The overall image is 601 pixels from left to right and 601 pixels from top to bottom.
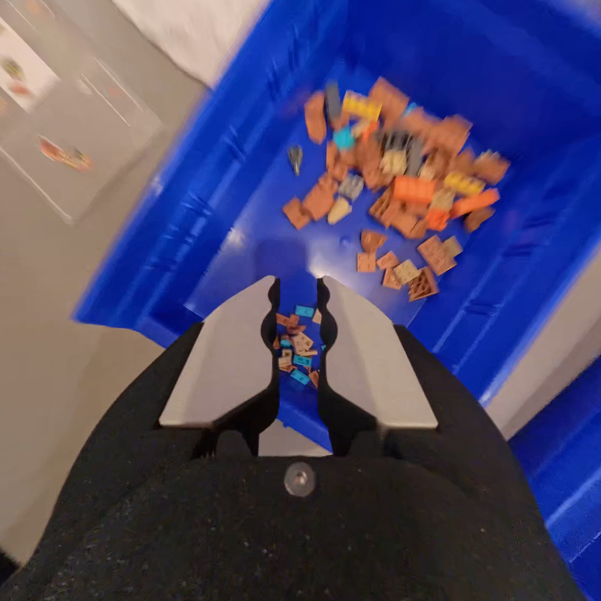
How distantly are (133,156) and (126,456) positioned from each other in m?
0.265

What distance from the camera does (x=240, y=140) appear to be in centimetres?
17.1

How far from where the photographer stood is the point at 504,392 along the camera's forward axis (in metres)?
0.249

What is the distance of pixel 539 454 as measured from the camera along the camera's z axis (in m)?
0.231

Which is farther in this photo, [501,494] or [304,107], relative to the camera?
[304,107]

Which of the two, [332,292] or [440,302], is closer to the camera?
[332,292]

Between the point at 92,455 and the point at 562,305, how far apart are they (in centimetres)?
34.4

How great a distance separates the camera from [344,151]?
221 mm

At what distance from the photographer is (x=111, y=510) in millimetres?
48

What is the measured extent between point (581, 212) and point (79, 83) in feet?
1.279

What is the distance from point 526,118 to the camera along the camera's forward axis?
0.189 meters

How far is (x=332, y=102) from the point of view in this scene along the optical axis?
21.7cm

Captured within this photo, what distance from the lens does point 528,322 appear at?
14.8 cm

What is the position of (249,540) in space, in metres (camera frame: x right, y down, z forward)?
(-0.008, 0.039, 0.043)

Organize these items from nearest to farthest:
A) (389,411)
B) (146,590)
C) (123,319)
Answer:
1. (146,590)
2. (389,411)
3. (123,319)

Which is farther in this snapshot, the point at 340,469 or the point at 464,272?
the point at 464,272

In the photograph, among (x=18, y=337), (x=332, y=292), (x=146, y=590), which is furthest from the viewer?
(x=18, y=337)

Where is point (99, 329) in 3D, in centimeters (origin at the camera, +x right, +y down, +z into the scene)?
(-18.8, 2.7, 24.5)

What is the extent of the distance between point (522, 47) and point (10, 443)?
1.686 ft

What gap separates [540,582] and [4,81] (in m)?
0.415

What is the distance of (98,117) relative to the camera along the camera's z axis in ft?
0.753

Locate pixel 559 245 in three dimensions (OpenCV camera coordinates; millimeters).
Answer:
(153, -33, 154)

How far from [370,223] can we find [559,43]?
0.143 m
